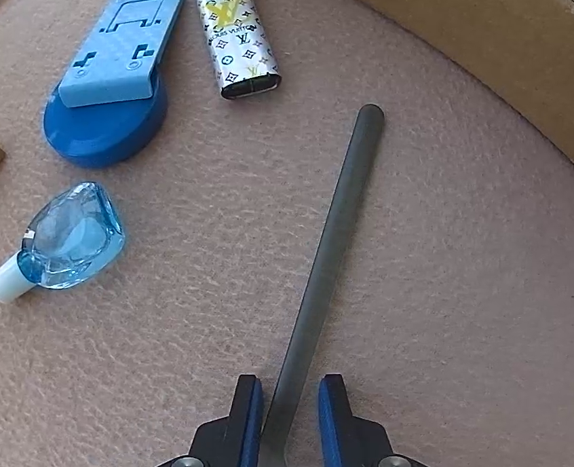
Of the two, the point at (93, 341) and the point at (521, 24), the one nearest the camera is the point at (521, 24).
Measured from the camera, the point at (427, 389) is 12.0 cm away.
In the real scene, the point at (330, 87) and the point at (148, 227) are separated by 8.3 cm, point to point.
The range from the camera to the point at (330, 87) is 15.1 cm.
